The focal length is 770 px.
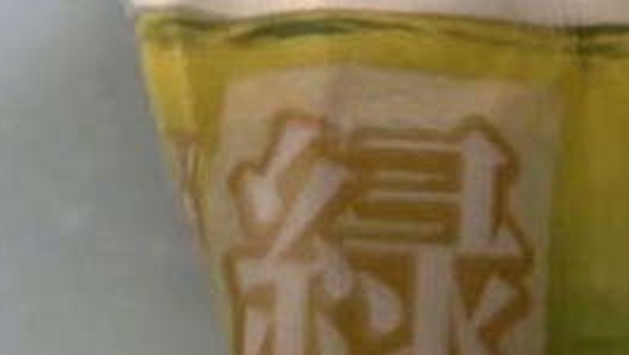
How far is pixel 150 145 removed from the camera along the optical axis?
0.409 ft

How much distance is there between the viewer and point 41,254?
13.5 centimetres

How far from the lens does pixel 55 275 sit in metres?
0.13

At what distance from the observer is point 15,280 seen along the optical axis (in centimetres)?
13.7

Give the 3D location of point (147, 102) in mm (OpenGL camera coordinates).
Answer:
(-25, 11, -124)

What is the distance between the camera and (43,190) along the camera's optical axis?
0.438 feet

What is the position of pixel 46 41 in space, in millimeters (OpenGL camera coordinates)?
(-42, 21, -131)

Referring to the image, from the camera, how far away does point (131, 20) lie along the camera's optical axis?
12.4 centimetres

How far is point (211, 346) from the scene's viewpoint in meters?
0.12

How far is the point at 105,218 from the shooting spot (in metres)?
0.13

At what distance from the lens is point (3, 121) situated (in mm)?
135

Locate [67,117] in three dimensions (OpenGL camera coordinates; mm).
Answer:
(-38, 10, -130)
